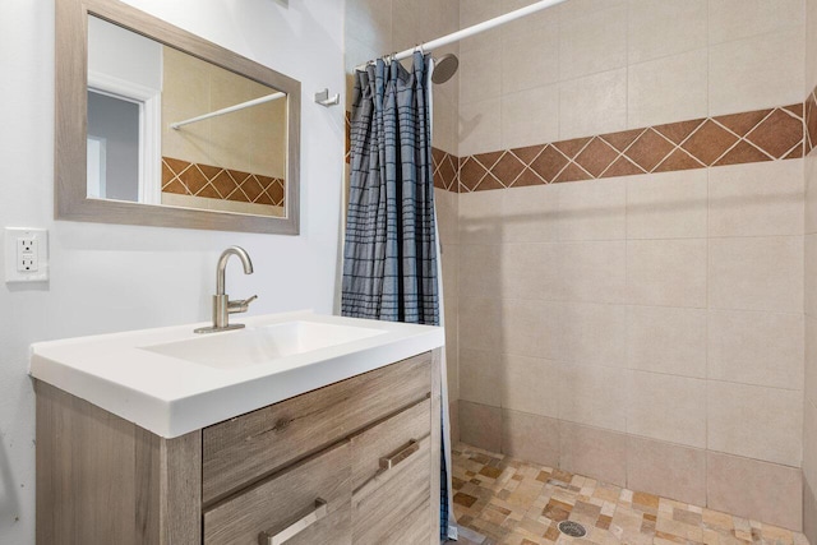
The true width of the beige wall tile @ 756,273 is 0.34m.
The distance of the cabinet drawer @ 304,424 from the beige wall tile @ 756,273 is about 1.74m.
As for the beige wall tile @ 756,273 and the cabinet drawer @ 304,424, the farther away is the beige wall tile.
